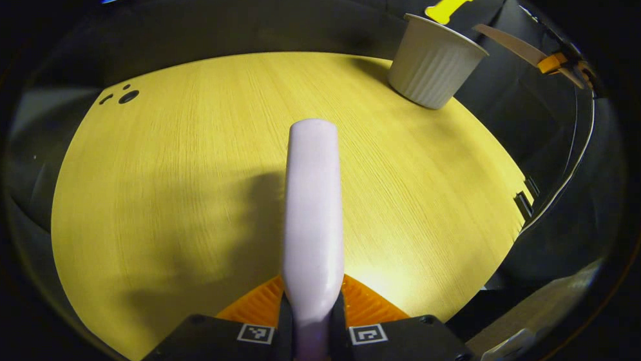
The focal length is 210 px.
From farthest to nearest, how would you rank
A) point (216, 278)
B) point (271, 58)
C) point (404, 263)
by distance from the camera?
1. point (271, 58)
2. point (404, 263)
3. point (216, 278)

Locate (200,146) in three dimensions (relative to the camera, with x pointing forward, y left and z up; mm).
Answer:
(240, 160, 52)

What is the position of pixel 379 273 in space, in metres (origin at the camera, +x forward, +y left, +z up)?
(0.201, -0.067, -0.116)

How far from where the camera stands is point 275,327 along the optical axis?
0.071 m

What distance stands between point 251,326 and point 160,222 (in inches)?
7.17

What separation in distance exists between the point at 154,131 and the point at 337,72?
0.414m

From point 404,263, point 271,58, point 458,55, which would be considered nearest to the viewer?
point 404,263

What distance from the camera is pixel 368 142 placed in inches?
12.14

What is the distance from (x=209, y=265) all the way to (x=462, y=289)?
328mm

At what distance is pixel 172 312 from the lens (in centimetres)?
12.5

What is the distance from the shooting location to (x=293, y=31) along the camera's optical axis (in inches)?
14.69

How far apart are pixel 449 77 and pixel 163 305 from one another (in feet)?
2.081

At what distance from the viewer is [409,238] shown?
0.763ft

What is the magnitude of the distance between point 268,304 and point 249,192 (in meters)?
0.150

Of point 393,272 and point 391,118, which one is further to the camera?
point 391,118

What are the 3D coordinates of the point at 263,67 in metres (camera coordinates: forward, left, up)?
(0.385, 0.125, 0.289)

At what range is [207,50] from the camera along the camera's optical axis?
33.6cm

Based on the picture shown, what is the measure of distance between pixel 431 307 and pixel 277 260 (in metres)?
0.207

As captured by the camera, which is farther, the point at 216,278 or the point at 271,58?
the point at 271,58

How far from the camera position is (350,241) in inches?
8.47

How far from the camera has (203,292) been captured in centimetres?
15.0

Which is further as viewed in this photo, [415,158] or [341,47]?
[341,47]

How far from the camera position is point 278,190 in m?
0.231
